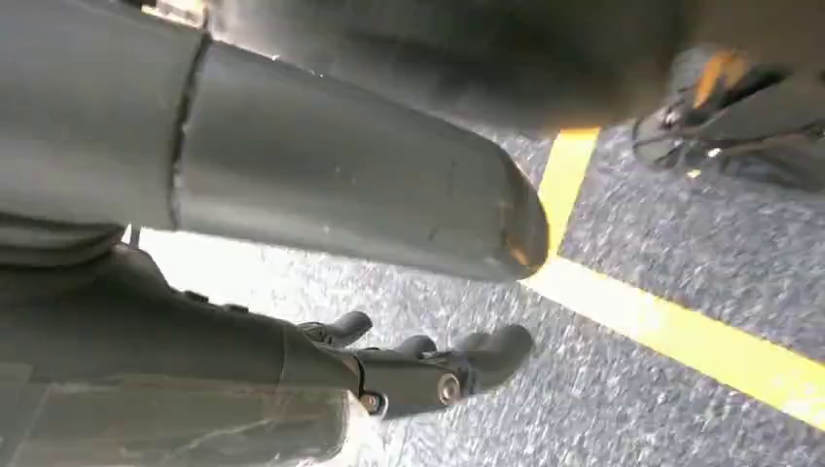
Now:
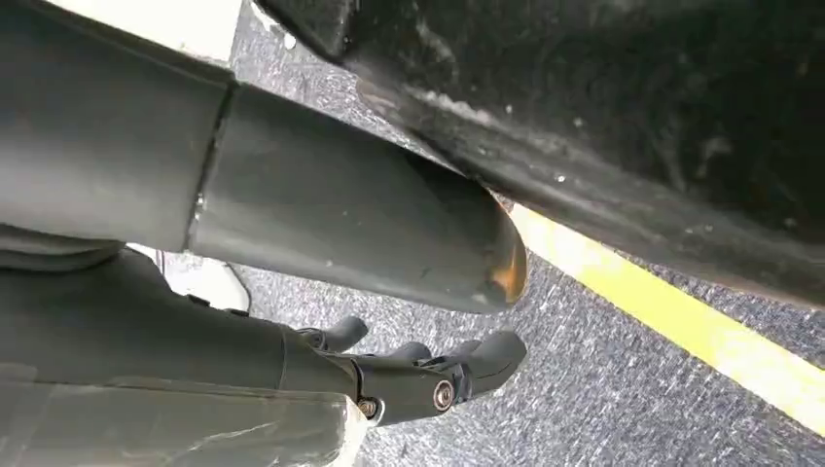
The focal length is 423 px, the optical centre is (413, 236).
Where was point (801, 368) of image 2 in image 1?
out of view
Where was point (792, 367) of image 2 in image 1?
out of view
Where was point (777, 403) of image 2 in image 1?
out of view
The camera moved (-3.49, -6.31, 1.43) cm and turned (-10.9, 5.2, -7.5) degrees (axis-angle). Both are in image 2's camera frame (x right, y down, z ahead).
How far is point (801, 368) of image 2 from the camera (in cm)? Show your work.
Same point in image 1: out of view, so can't triangulate
Depth ≈ 42.3 cm
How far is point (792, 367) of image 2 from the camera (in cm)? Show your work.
Same point in image 1: out of view, so can't triangulate
Depth ≈ 42.7 cm
